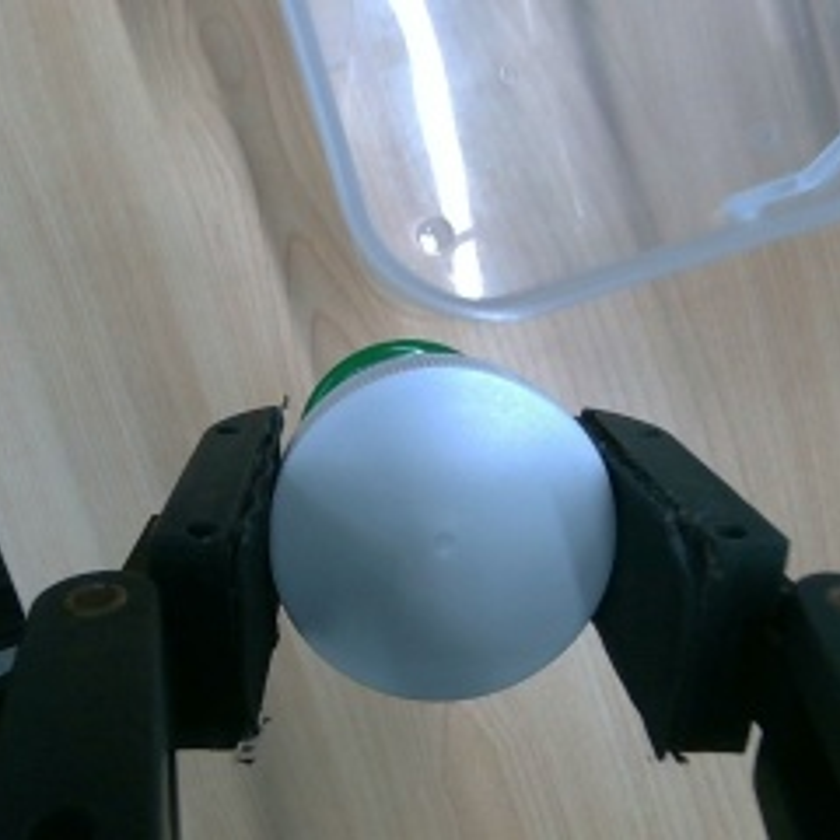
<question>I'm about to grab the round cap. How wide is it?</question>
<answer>~3.9 centimetres</answer>
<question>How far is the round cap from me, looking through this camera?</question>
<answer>~8.4 centimetres</answer>
